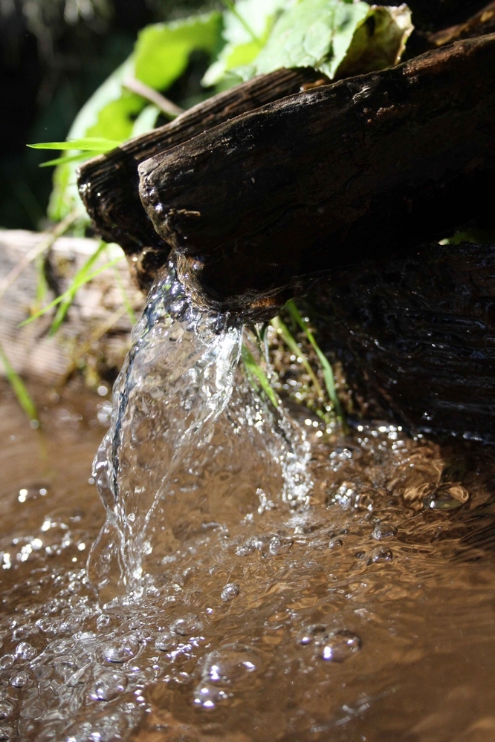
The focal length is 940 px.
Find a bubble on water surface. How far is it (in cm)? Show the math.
Pixel: (226, 674)
Endpoints: (195, 704), (252, 648)
Size in the image = √((252 − 195)² + (704 − 648)²) = 80 px
True size ≈ 3.4 cm
Distance = focal length × true size / size in the image = 940 × 3.4 / 80 = 40.0 cm
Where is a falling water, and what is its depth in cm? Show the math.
Pixel: (169, 429)
Endpoints: (119, 593), (205, 310)
Size in the image = √((205 − 119)² + (593 − 310)²) = 296 px
True size ≈ 16.5 cm
Distance = focal length × true size / size in the image = 940 × 16.5 / 296 = 52.4 cm
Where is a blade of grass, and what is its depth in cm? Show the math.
Pixel: (321, 359)
Endpoints: (290, 300), (345, 428)
Size in the image = √((345 − 290)² + (428 − 300)²) = 139 px
True size ≈ 8.1 cm
Distance = focal length × true size / size in the image = 940 × 8.1 / 139 = 54.8 cm
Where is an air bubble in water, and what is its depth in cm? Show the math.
Pixel: (331, 642)
Endpoints: (299, 636), (360, 648)
Size in the image = √((360 − 299)² + (648 − 636)²) = 62 px
True size ≈ 2.6 cm
Distance = focal length × true size / size in the image = 940 × 2.6 / 62 = 39.4 cm
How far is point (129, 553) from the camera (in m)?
0.517
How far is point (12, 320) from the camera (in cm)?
81.4
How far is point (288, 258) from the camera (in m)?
0.439
